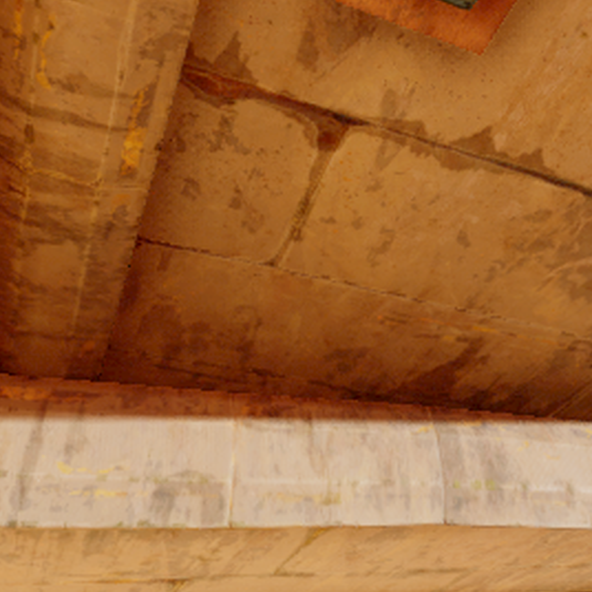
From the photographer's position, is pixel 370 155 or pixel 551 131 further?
pixel 370 155

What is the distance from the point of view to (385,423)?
207 centimetres

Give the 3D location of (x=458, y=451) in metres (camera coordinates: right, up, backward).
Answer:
(0.49, -0.45, -2.08)

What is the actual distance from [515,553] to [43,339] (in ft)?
5.56

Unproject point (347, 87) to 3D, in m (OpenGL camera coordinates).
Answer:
(0.12, 0.46, -1.51)

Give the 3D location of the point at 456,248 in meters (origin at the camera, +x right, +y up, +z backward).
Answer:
(0.46, 0.14, -1.95)

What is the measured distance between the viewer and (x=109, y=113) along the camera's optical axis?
149cm

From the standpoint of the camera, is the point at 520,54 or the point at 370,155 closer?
the point at 520,54

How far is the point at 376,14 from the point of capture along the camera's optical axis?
128 centimetres

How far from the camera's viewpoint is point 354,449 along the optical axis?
6.51 feet

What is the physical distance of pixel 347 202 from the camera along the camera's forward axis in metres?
1.82

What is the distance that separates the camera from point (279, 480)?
188 centimetres

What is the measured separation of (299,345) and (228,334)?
0.23 metres

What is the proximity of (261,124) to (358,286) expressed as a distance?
67 centimetres

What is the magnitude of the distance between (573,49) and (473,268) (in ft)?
2.57

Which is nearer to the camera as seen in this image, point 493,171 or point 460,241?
point 493,171

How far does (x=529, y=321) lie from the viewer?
223 centimetres

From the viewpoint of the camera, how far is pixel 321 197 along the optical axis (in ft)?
5.95

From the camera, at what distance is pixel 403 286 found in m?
2.11

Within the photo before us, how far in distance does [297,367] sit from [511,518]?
88cm

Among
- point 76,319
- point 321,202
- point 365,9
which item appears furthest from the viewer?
point 76,319

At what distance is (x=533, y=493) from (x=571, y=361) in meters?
0.57

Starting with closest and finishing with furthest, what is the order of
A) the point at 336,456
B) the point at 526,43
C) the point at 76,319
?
the point at 526,43 < the point at 336,456 < the point at 76,319
